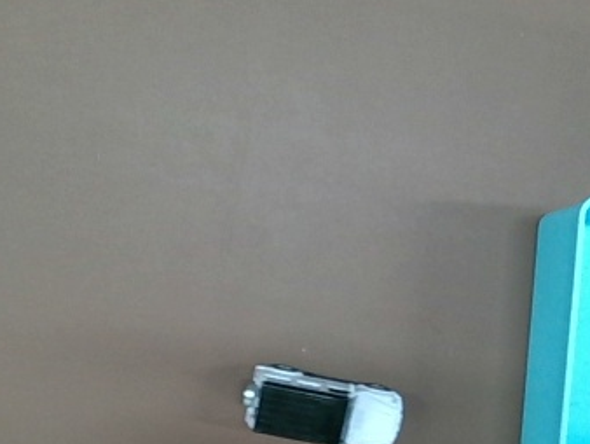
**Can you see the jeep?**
Yes.

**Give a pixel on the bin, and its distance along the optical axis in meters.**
(x=559, y=397), 0.48 m

